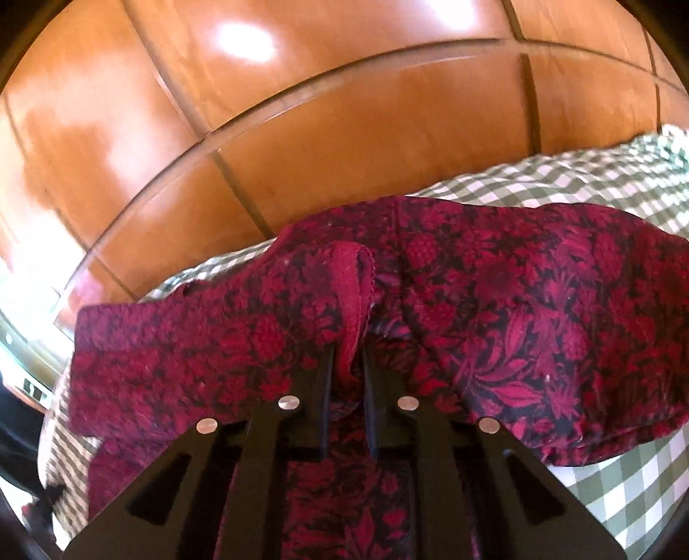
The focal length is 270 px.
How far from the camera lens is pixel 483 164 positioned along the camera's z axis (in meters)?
0.276

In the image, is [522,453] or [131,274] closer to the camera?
[522,453]

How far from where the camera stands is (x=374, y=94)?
0.743 feet

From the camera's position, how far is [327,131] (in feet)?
0.847

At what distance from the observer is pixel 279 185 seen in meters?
0.306

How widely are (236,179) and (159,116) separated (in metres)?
0.144

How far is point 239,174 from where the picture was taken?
292mm

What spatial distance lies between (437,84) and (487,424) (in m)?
0.309

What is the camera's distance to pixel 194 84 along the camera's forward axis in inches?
7.80

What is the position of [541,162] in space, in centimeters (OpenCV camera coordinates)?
(21.7, -14.0, 20.4)

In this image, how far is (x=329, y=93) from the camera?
0.226 metres

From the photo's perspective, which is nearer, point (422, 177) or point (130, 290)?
point (422, 177)

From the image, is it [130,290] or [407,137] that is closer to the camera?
[407,137]

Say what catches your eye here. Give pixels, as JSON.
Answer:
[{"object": "dark red floral garment", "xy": [516, 310]}]

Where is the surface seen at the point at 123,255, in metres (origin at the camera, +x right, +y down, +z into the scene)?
(-0.407, -0.067, 0.372)

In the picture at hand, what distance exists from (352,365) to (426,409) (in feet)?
0.128

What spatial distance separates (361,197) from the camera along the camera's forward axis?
31.8 cm

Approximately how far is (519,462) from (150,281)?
56.2 centimetres
